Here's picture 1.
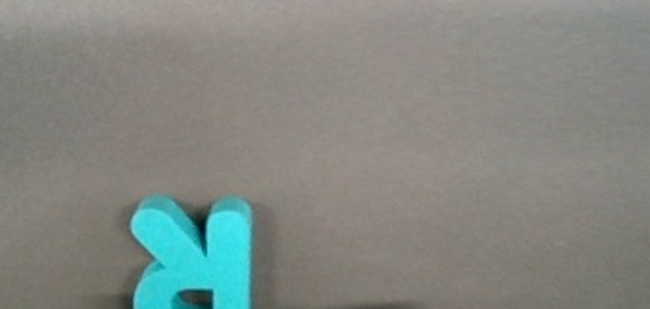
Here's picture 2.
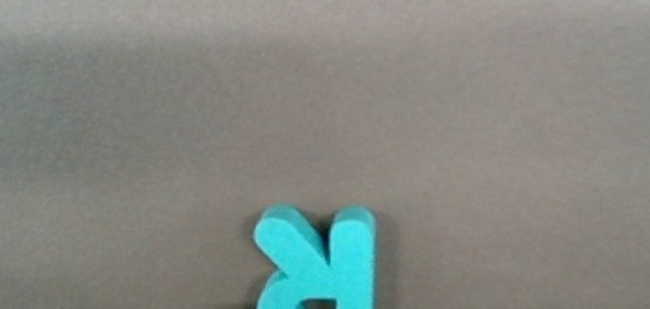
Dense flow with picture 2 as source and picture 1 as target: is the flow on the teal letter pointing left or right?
left
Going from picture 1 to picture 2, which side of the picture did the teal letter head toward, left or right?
right
